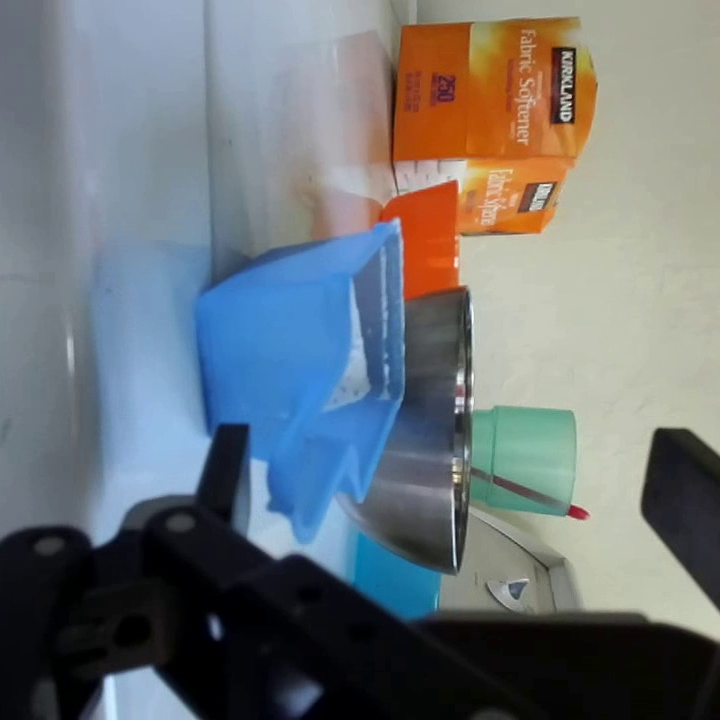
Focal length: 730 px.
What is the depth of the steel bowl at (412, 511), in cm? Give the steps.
Real span ~ 10.2 cm
Edges: (399, 555), (423, 296)
Span in the image = sqrt((423 - 399)**2 + (555 - 296)**2) = 260 px
Depth = focal length * real span / span in the image = 730 * 10.2 / 260 = 28.6 cm
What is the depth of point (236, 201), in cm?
21.8
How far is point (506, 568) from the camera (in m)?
0.671
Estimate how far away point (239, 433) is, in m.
0.146
